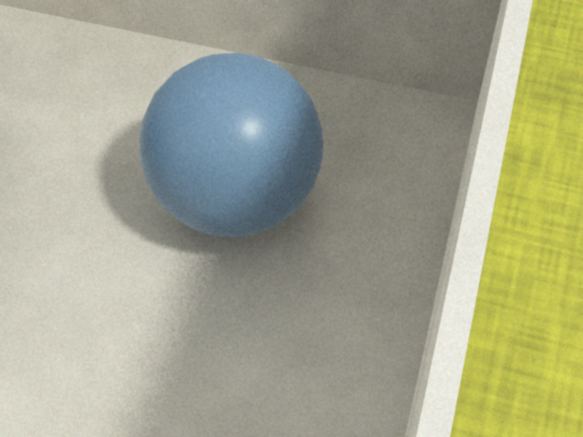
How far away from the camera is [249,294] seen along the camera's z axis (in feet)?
1.25

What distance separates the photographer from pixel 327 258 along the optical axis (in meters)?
0.39

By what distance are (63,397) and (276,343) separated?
0.07m

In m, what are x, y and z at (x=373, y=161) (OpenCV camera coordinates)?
(0.033, -0.023, 0.420)

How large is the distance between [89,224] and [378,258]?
0.11 m

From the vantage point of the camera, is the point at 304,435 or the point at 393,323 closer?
the point at 304,435

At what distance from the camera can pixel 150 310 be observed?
0.38 meters

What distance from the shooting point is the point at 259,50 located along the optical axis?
451 millimetres

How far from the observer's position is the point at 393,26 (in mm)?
421

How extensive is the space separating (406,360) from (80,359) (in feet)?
0.37

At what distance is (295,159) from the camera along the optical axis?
357 millimetres

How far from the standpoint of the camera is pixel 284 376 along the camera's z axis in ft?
1.19

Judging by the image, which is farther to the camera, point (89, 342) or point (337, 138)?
point (337, 138)

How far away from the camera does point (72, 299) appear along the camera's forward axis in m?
0.38

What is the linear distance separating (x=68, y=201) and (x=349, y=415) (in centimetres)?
13.9

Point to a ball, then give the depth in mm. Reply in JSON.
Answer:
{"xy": [231, 145], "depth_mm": 347}

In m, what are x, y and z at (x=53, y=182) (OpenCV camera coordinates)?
(-0.094, -0.014, 0.411)

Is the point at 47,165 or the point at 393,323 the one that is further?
the point at 47,165
